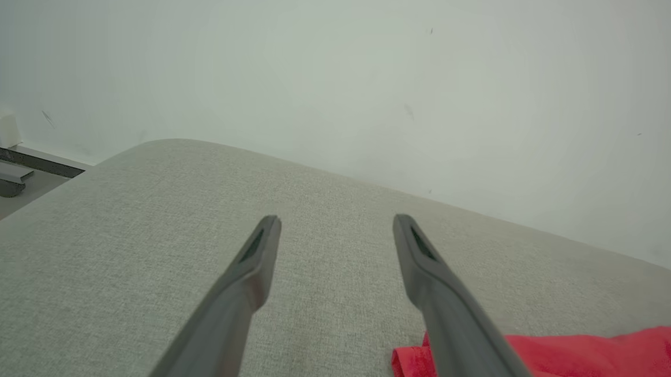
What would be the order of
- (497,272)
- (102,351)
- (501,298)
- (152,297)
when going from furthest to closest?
(497,272), (501,298), (152,297), (102,351)

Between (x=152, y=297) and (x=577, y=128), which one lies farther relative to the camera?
(x=577, y=128)

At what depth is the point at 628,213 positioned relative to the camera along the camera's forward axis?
2.460 ft

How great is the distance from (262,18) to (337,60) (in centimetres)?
17.7

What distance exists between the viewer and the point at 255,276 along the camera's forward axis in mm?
79

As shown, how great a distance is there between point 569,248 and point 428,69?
432 millimetres

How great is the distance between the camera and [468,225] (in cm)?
39.8

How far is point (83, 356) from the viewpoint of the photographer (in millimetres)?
150

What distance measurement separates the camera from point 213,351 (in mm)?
58

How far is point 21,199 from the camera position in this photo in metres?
0.69

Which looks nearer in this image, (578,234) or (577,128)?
(577,128)

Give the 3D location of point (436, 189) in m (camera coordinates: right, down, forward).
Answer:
(0.267, 0.004, 0.747)

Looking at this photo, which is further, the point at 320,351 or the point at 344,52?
the point at 344,52

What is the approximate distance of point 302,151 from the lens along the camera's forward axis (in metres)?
0.71

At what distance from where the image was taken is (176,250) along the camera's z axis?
0.757ft

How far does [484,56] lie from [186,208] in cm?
64.4

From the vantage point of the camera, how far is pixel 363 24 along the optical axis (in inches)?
23.17

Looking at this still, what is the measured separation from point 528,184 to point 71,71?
117.9cm

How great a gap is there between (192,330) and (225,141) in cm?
71.6

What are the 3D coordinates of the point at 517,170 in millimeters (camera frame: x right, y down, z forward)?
(459, -46, 711)

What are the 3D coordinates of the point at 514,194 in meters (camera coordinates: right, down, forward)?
(0.474, 0.016, 0.743)

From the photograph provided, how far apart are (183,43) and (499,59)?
2.255ft

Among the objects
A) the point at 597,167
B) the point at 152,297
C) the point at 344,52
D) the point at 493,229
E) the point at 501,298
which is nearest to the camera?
the point at 152,297
